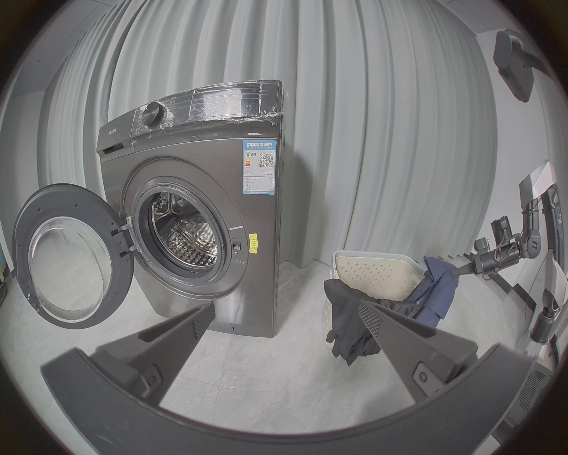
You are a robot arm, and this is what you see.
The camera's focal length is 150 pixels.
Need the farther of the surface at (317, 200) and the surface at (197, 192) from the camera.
The surface at (317, 200)
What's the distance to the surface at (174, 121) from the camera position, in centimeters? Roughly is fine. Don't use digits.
Twenty-four centimetres
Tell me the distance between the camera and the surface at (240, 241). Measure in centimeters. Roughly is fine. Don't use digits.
Thirty-seven centimetres
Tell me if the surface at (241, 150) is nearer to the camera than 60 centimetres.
Yes
